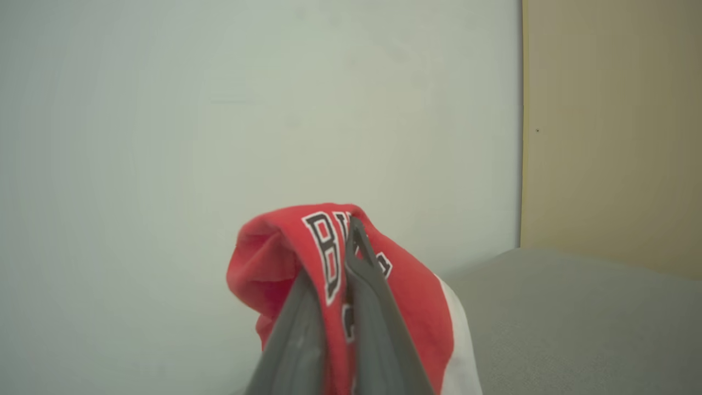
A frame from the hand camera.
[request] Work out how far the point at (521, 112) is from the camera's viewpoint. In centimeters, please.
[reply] approximately 84.3 centimeters
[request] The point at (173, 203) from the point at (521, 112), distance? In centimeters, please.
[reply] approximately 99.4 centimeters
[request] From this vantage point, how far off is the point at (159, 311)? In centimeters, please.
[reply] approximately 49.9 centimeters
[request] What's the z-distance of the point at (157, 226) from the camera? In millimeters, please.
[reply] approximately 475 millimeters
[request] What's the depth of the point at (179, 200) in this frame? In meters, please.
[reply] approximately 0.484 meters
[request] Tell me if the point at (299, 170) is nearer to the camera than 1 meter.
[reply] yes
